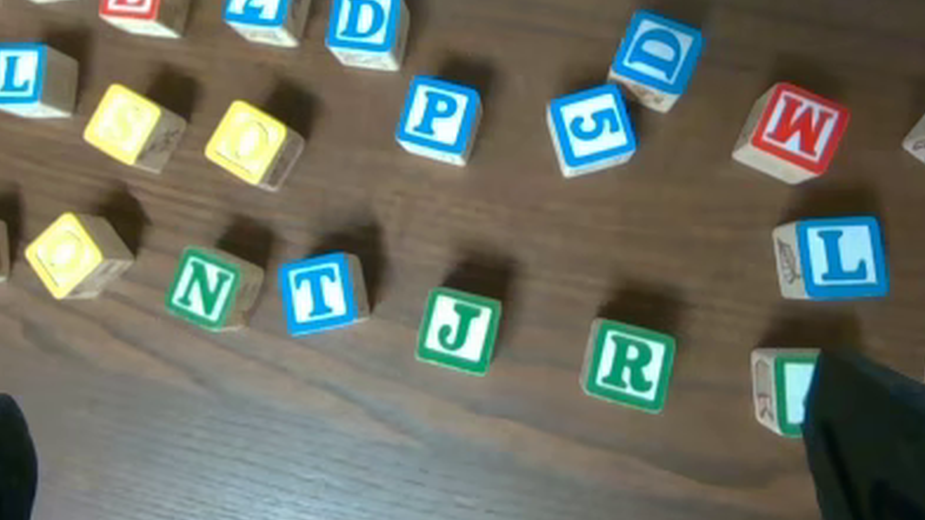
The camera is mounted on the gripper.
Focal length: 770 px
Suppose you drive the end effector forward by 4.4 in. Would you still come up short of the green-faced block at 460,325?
yep
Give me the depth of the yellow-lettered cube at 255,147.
13.5 in
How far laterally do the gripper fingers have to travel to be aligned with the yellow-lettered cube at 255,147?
2.5 in left
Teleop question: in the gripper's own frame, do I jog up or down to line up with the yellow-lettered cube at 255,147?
down
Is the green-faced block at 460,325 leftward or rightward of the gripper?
right
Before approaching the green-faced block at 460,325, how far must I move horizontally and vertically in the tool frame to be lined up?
1.0 in right / 4.8 in down
